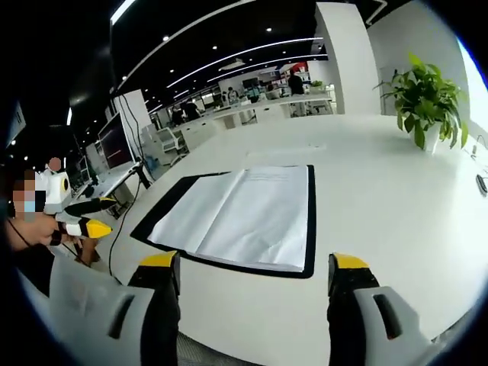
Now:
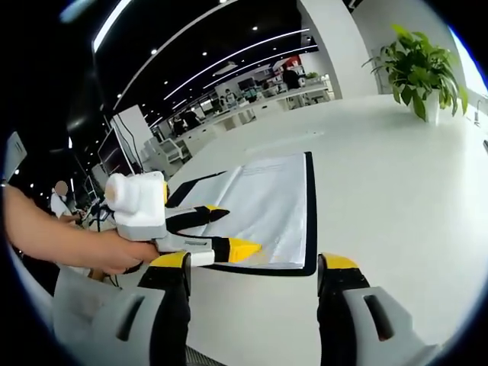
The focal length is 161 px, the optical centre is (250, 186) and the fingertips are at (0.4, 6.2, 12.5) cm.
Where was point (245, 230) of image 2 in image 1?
[249, 233]
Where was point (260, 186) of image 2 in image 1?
[264, 193]
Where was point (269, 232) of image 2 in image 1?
[272, 236]
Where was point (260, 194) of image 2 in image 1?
[264, 201]
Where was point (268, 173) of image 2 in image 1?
[272, 181]
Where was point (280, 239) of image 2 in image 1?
[282, 243]
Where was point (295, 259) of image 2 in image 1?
[296, 263]
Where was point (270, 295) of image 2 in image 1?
[272, 292]
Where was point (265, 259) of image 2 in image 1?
[268, 261]
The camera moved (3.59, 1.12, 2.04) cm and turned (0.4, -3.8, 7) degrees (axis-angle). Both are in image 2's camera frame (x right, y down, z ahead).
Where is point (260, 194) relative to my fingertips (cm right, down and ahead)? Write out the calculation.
In image 1: (264, 201)
Lens distortion: small
Without the rotation = (264, 201) rotated by (-0.4, 3.8, -7) degrees = (277, 200)
Shift in x = 277 - 260 = 17 px
Pixels from centre = 277 - 250 = 27 px
Depth = (focal length * move right - pixels from centre * move ahead) / shift = (161 * 3.59 - 27 * 2.04) / 17 = (577.99 - 55.08) / 17 = 522.91 / 17 = 30.8 cm
Right of the camera = (x - centre x) * depth / focal length = (260 - 250) * 30.8 / 161 = 1.9 cm
Down from the camera = (y - centre y) * depth / focal length = (194 - 186) * 30.8 / 161 = 1.5 cm
From the fingertips = (right, down, depth) - fingertips = (1.9, 1.5, 30.8) - (0.4, 6.2, 12.5) = (1.5, -4.7, 18.3) cm
Between the fingers? no
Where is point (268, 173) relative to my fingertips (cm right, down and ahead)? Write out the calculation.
In image 1: (272, 181)
Lens distortion: small
Without the rotation = (272, 181) rotated by (-0.4, 3.8, -7) degrees = (282, 179)
Shift in x = 282 - 268 = 14 px
Pixels from centre = 282 - 250 = 32 px
Depth = (focal length * move right - pixels from centre * move ahead) / shift = (161 * 3.59 - 32 * 2.04) / 14 = (577.99 - 65.28) / 14 = 512.71 / 14 = 36.6 cm
Right of the camera = (x - centre x) * depth / focal length = (268 - 250) * 36.6 / 161 = 4.1 cm
Down from the camera = (y - centre y) * depth / focal length = (173 - 186) * 36.6 / 161 = -3.0 cm
From the fingertips = (right, down, depth) - fingertips = (4.1, -3.0, 36.6) - (0.4, 6.2, 12.5) = (3.7, -9.2, 24.1) cm
Between the fingers? no
